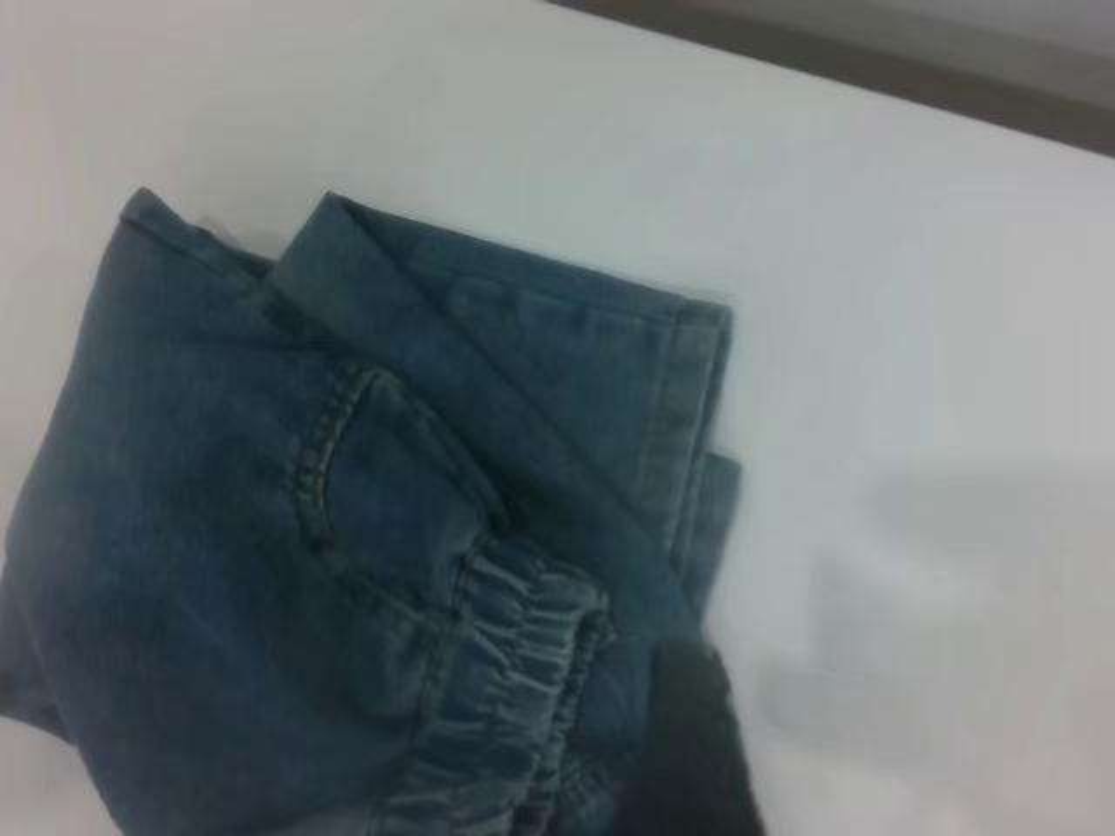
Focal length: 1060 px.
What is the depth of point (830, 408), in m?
0.405
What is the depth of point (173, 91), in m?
0.479
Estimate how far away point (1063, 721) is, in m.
0.373
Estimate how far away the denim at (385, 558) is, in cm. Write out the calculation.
Real span ≈ 26.6 cm
Opposite edges: (38, 459), (664, 639)
Span in pixels = √((664 − 38)² + (639 − 459)²) = 651 px
Distance = focal length × real span / span in pixels = 1060 × 26.6 / 651 = 43.3 cm
